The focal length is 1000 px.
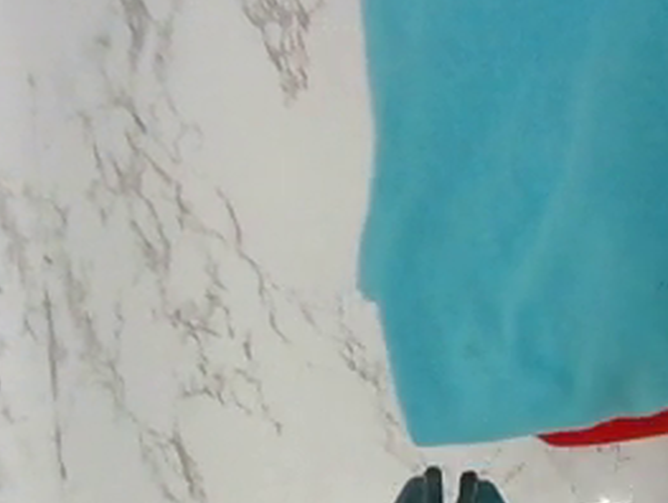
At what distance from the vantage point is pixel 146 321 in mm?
419

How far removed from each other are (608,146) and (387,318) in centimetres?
6.8

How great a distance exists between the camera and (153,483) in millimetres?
409

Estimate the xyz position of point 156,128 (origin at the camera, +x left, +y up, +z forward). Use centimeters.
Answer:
(7.0, 4.9, 42.4)

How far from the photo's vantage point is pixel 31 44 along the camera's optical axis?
48.0cm

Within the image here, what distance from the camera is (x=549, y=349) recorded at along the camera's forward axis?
0.686 feet

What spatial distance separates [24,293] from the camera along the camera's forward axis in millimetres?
471

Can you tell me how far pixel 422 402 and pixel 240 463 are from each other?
163 mm

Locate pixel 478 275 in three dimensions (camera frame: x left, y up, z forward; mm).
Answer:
(-33, -6, 220)

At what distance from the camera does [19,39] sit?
0.486 metres

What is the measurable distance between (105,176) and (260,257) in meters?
0.096

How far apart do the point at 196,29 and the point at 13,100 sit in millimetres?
118

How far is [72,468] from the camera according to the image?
0.441 m

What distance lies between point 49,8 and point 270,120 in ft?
0.482

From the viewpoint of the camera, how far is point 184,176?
41.2 cm

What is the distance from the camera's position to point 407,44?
235 mm

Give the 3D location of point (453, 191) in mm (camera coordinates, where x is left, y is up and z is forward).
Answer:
(-27, 13, 226)
